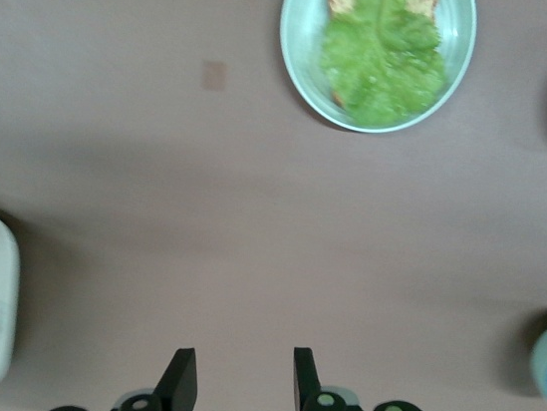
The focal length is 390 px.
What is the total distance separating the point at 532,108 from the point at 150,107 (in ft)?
1.411

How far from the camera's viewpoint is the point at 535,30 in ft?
1.408

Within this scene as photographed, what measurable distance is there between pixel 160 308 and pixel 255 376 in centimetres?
15.4

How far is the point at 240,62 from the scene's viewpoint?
16.53 inches

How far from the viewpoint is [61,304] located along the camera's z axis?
0.465 metres

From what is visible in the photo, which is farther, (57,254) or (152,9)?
(57,254)

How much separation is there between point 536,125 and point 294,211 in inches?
11.68

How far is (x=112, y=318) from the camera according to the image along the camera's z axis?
0.471m

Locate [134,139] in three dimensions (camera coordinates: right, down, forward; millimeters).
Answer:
(-155, -73, 429)

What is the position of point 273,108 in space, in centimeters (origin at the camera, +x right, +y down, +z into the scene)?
(0.0, -10.7, 43.1)

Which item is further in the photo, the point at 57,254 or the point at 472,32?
the point at 57,254

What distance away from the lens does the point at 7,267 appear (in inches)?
16.59

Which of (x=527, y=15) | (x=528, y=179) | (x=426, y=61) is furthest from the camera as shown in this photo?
(x=528, y=179)

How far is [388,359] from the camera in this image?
50.3 cm

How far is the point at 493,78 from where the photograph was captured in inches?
17.21

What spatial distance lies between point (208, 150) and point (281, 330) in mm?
242

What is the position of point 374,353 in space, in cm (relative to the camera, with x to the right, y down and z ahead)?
(13.2, 19.5, 50.0)

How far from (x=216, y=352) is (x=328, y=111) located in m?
0.326

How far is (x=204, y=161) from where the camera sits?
437 millimetres

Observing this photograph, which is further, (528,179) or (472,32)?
(528,179)

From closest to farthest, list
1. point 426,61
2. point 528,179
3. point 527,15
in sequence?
point 426,61, point 527,15, point 528,179

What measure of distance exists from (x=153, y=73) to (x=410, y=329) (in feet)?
1.433

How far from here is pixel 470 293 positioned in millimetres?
489
